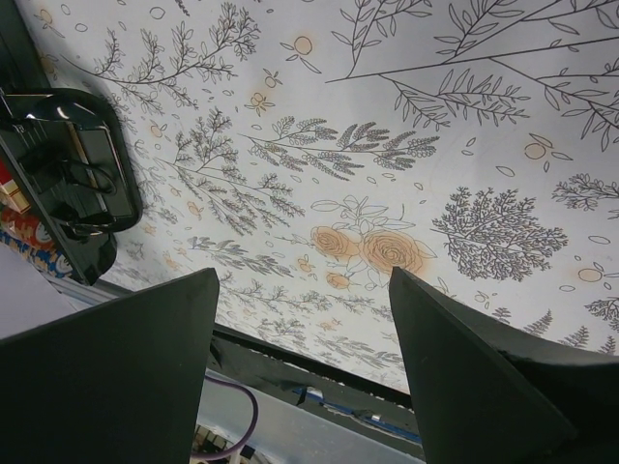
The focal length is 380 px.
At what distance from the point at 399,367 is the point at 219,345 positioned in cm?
25.6

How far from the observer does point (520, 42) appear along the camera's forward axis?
13.0 cm

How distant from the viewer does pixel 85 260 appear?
1.228 ft

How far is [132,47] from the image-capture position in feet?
0.704

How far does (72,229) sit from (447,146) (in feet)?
1.016

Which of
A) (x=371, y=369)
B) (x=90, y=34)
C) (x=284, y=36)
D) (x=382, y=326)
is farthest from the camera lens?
(x=371, y=369)

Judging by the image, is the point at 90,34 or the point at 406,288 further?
the point at 90,34

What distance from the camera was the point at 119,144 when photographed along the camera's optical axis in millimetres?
273

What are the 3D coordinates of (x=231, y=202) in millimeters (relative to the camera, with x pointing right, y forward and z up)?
(-54, 271, 22)

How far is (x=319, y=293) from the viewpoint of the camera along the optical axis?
0.298 m

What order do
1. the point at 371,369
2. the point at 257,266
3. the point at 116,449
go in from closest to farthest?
the point at 116,449 → the point at 257,266 → the point at 371,369

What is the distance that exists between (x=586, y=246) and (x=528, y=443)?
0.141 meters

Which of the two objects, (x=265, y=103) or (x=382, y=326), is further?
(x=382, y=326)

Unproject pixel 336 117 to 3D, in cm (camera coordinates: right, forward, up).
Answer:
(1.4, 18.4, 5.6)

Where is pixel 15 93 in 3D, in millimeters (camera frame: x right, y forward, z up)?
(-179, 230, 86)

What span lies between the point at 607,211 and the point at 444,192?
0.065 m

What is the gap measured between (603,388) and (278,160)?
19.3 cm

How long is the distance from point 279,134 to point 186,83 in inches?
2.44

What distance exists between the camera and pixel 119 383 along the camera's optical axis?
84 mm

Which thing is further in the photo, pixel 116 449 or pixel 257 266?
pixel 257 266

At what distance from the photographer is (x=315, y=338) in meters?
0.355

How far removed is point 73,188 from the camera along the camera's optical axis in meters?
0.306

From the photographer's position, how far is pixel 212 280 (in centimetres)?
14.0
